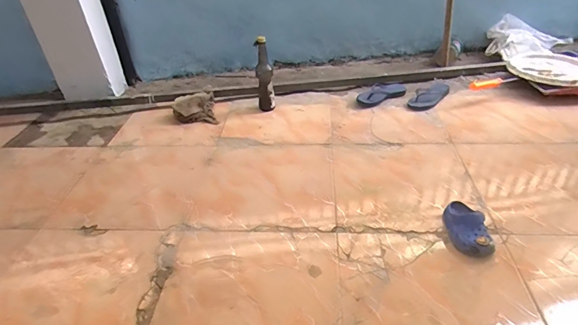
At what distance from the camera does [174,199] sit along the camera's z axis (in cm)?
111.8

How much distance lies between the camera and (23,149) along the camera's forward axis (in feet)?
4.623

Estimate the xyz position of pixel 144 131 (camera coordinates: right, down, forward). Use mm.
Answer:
(-567, -121, 1467)

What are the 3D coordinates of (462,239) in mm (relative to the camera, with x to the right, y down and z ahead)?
(412, 181, 887)

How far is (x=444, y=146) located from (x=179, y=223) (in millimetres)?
861

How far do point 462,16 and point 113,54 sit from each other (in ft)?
5.464

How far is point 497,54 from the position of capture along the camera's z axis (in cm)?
177.2

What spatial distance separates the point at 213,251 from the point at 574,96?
4.807 ft

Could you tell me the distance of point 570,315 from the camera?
0.757m

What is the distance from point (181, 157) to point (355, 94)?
0.763m

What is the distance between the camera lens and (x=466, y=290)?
816mm

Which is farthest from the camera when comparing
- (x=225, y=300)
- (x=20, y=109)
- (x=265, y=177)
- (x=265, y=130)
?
(x=20, y=109)

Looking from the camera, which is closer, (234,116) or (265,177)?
(265,177)

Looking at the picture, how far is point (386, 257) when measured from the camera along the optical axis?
89.9 cm

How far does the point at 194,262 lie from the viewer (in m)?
0.912

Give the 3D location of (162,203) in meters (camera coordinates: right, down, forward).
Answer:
(-0.373, 0.122, 1.107)

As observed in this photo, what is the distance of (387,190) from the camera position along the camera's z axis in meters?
1.070

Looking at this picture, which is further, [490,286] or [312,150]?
[312,150]

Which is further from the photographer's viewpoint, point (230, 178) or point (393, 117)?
point (393, 117)

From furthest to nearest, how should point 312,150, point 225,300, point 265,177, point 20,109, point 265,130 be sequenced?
point 20,109
point 265,130
point 312,150
point 265,177
point 225,300

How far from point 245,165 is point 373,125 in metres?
0.504

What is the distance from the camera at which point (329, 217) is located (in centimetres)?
100.1

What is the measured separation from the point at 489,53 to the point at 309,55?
0.861 meters
